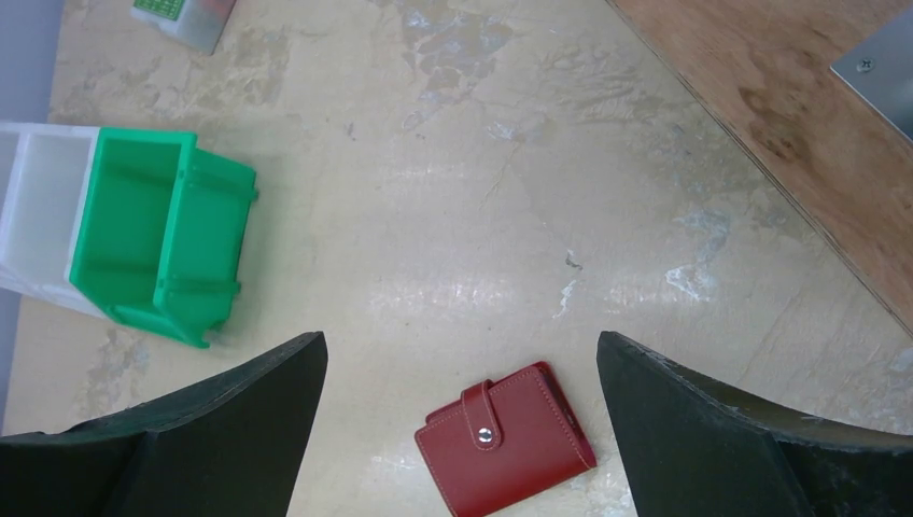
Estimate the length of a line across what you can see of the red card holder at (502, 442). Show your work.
True size: about 10.8 cm
Edges: (432, 474), (570, 409)
Apparent size = sqrt((570 - 432)^2 + (474 - 409)^2) = 153 px
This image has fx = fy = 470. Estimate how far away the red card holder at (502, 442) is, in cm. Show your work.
Depth = focal length * true size / apparent size = 470 * 10.8 / 153 = 33.2 cm
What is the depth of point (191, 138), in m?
0.371
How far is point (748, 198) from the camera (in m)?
0.290
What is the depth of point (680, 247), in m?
0.302
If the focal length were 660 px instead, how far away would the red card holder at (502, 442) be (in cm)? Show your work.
Depth = focal length * true size / apparent size = 660 * 10.8 / 153 = 46.6 cm
